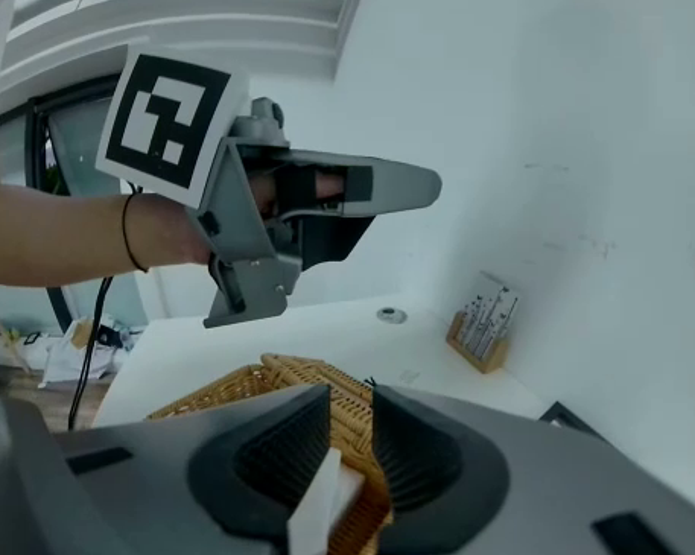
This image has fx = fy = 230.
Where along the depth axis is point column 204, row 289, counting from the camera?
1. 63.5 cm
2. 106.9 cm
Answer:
2. 106.9 cm
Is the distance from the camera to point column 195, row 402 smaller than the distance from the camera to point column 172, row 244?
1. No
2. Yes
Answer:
1. No
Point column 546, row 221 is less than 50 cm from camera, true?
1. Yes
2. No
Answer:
1. Yes
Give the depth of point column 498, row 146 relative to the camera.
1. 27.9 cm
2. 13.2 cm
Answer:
1. 27.9 cm
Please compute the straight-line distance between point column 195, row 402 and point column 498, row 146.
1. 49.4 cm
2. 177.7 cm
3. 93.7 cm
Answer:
1. 49.4 cm
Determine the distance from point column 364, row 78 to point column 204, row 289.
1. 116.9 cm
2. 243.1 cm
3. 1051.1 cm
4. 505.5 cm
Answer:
1. 116.9 cm
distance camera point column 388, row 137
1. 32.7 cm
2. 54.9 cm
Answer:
2. 54.9 cm
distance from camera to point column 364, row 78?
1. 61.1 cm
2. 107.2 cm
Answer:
1. 61.1 cm
